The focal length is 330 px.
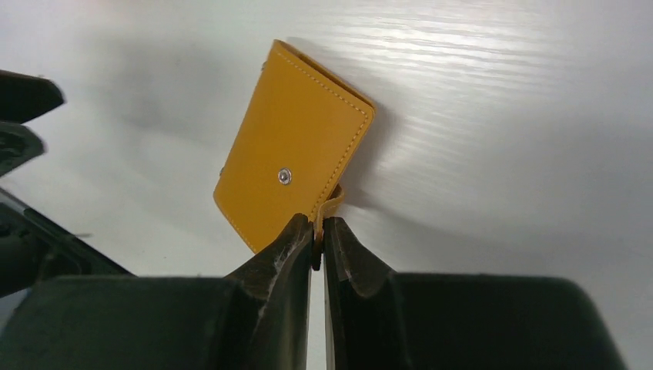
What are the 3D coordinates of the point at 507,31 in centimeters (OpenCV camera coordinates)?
(7.6, -6.3, 13.6)

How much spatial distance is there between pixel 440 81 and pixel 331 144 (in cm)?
5.8

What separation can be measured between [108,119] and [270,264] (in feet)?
0.87

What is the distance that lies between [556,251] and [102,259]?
37.1 cm

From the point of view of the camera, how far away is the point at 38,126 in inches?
13.36

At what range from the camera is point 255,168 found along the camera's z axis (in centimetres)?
18.2

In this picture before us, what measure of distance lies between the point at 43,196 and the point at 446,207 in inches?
16.62

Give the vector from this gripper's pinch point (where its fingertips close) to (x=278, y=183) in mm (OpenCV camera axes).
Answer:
(-21, -18, 25)

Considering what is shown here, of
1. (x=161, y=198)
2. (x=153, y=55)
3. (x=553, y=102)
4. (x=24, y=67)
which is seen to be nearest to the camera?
(x=553, y=102)

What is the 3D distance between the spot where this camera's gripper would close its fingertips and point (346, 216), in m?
0.04

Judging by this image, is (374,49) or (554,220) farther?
(374,49)

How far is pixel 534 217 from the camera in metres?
0.14

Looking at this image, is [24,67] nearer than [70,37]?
No

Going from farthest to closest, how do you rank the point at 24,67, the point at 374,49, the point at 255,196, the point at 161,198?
the point at 24,67 → the point at 161,198 → the point at 255,196 → the point at 374,49

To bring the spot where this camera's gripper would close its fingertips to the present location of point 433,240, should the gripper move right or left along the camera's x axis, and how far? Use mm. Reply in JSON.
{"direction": "right", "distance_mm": 58}

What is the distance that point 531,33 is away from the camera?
0.13 m

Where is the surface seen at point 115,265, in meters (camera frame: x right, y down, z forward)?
(-0.201, 0.079, 0.317)

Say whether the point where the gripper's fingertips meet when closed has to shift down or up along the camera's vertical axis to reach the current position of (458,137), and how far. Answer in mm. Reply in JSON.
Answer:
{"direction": "up", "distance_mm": 39}

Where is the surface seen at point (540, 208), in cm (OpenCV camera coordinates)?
(9.3, 1.1, 14.2)

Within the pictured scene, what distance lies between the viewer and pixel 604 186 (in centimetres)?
13.0

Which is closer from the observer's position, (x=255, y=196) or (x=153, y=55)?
(x=255, y=196)

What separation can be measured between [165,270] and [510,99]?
28.0 centimetres

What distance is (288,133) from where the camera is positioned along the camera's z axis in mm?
167

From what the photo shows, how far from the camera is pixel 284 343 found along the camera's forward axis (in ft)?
0.20

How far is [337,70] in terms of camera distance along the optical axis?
175mm

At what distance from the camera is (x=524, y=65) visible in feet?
0.44
